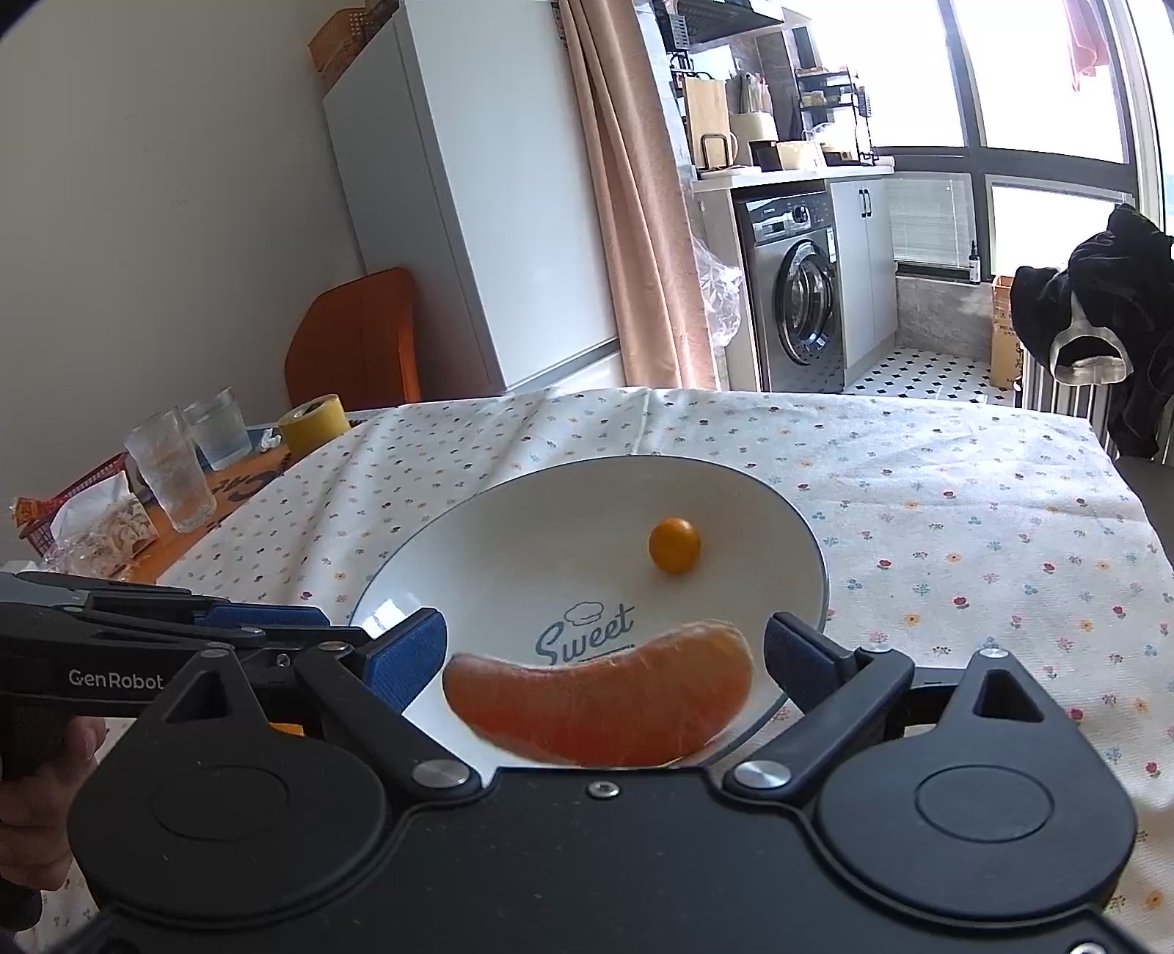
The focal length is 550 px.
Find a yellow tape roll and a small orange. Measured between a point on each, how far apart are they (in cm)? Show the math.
Yellow tape roll: at (315, 426), depth: about 54.4 cm
Small orange: at (673, 545), depth: about 25.2 cm
Difference in the image plane: about 36.1 cm
Depth difference = 54.4 - 25.2 = 29.2 cm
Straight-line distance = sqrt(difference in the image plane^2 + depth difference^2) = sqrt(36.1^2 + 29.2^2) = 46.4 cm
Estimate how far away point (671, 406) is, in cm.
44.6
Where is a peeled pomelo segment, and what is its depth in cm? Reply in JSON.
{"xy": [602, 698], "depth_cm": 11.7}
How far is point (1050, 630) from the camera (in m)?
0.17
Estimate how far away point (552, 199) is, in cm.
103.0
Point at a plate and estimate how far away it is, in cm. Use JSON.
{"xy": [513, 529], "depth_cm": 29.6}
